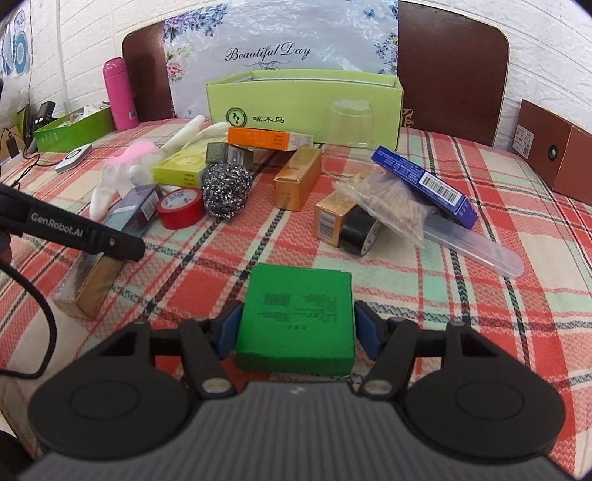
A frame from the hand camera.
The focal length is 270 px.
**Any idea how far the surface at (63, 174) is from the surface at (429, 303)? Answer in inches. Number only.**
23.2

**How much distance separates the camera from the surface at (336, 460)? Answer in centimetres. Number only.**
3.6

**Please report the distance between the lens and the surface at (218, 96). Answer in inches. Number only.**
14.1

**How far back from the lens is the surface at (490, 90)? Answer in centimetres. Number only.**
35.2

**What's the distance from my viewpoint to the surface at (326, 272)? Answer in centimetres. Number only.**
14.7

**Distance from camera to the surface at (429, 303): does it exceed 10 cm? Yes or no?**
Yes

